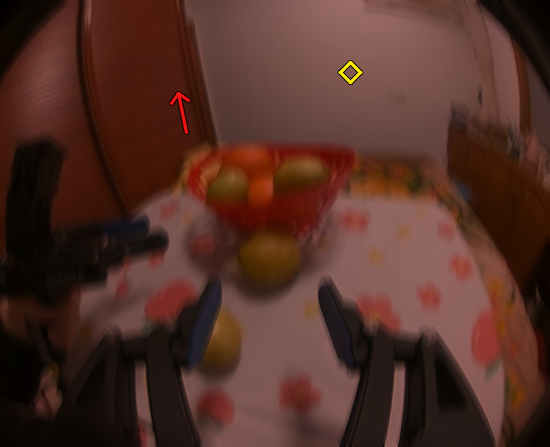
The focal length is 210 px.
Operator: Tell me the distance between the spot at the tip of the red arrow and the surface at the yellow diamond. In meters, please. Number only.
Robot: 1.51
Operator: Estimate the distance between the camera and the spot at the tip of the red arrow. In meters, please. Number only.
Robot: 0.96
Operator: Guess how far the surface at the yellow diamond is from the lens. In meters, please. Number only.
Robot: 1.45
